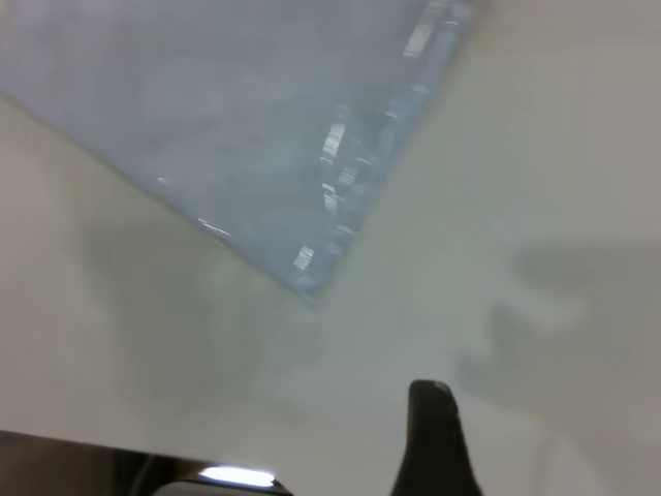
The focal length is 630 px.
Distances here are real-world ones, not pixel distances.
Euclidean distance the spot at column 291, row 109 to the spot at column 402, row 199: 100 millimeters.
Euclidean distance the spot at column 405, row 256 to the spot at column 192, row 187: 161 millimeters.
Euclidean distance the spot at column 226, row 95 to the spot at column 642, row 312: 306 millimeters.
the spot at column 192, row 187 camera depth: 452 millimeters.
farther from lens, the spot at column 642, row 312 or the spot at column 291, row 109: The spot at column 291, row 109.
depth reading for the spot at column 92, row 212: 471 millimeters.
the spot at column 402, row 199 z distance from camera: 415 millimeters.
